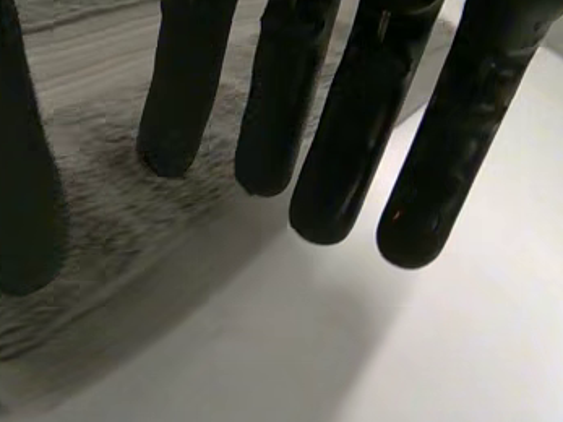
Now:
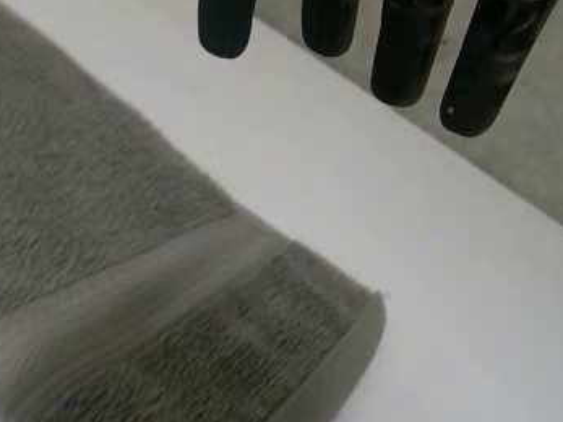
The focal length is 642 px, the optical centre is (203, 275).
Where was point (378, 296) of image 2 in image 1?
hidden
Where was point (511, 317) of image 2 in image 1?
out of view
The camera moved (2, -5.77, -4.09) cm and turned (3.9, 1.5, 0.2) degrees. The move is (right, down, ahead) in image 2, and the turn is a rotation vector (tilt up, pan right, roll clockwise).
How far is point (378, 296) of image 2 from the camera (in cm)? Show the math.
In image 1: hidden, so can't triangulate
Estimated depth ≈ 34.5 cm
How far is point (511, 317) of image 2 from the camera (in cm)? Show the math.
In image 1: out of view, so can't triangulate
Estimated depth ≈ 40.2 cm
